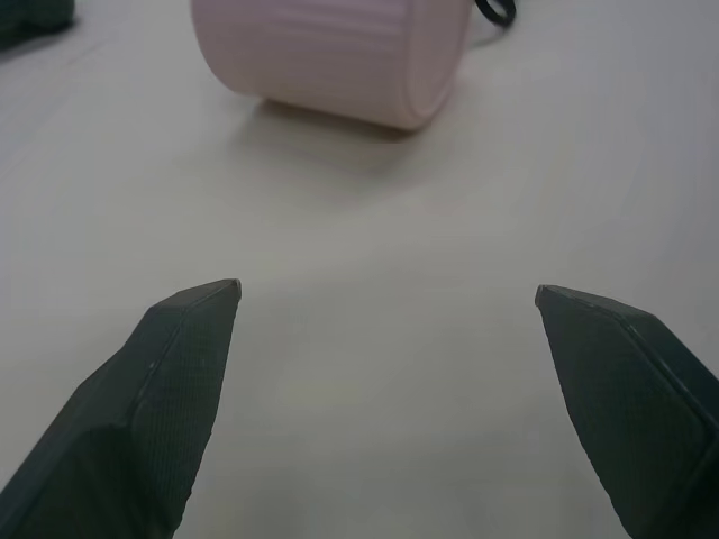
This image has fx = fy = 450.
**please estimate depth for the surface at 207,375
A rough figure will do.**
around 3 in

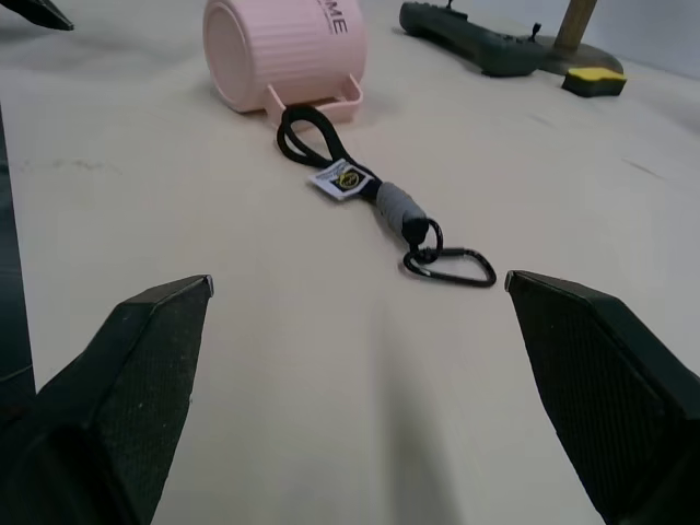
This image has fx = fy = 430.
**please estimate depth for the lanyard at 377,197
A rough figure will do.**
around 9 in

